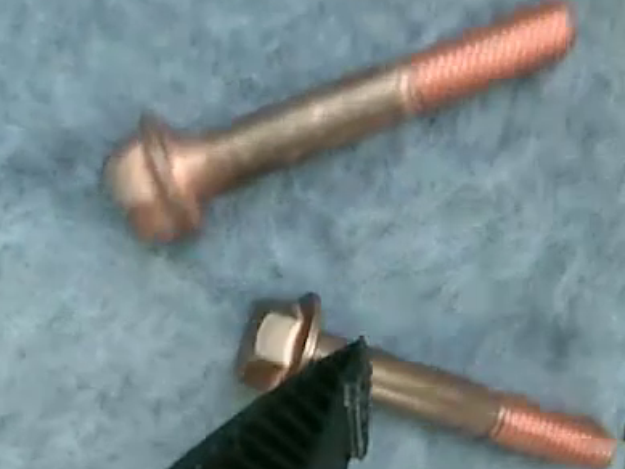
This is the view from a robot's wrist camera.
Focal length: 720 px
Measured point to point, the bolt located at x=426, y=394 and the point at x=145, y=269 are 55 millimetres apart.
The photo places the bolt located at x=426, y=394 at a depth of 131 millimetres.
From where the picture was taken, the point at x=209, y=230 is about 127 millimetres away.
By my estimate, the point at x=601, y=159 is 126 millimetres from the camera.
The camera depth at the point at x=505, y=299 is 132 millimetres.
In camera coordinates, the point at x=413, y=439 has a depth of 139 millimetres.
